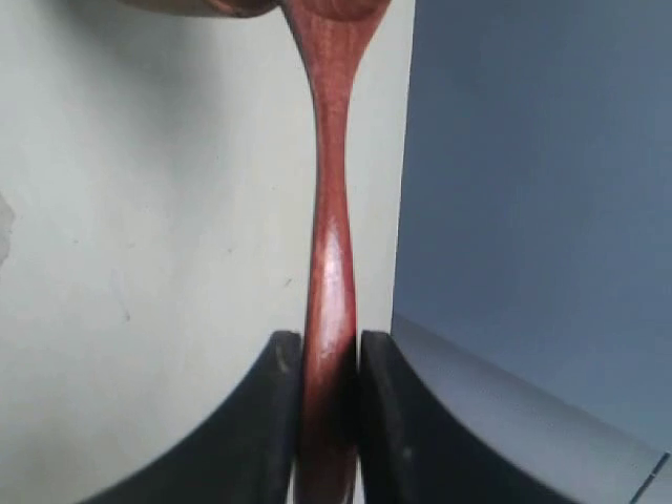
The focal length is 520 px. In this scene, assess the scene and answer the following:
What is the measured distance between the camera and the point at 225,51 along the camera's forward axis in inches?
10.42

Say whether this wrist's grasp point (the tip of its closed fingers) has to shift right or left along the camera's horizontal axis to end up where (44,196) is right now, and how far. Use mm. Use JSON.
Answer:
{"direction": "left", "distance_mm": 117}

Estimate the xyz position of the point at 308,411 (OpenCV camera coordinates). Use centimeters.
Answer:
(-0.5, 3.5, 10.2)

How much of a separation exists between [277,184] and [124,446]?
18.1 cm

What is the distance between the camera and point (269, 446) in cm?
7.2

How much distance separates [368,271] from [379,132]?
0.14 m

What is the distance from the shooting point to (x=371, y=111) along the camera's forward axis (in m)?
0.41

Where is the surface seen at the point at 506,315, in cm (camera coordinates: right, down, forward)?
(24.1, 11.8, 72.7)

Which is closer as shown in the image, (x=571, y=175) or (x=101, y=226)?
(x=101, y=226)

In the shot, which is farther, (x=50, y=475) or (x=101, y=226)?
(x=50, y=475)

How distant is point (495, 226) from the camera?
0.69 m

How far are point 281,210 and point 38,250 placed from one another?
0.534ft

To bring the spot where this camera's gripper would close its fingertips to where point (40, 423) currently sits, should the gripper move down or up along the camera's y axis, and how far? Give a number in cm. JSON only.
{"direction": "down", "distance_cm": 5.9}

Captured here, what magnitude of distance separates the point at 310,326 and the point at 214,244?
21.0cm

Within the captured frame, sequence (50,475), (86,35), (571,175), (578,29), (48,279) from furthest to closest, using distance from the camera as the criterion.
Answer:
1. (571,175)
2. (578,29)
3. (50,475)
4. (48,279)
5. (86,35)

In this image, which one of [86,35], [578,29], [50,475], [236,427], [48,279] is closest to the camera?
[236,427]

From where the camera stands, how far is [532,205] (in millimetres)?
643

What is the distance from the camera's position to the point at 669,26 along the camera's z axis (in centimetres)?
49.2

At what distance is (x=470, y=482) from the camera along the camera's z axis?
6.3 centimetres

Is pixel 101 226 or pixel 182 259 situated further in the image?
pixel 182 259

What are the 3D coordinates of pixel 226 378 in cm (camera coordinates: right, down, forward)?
(-7.6, 10.4, 36.6)

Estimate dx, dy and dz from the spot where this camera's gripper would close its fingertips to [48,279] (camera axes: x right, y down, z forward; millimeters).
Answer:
(-123, -11, 105)

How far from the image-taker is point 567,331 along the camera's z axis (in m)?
0.68

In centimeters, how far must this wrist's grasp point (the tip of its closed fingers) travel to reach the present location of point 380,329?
48.7

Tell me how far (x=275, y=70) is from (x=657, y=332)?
558 millimetres

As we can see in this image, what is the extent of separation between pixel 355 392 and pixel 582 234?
1.934 ft

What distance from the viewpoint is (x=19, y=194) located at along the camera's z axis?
203 mm
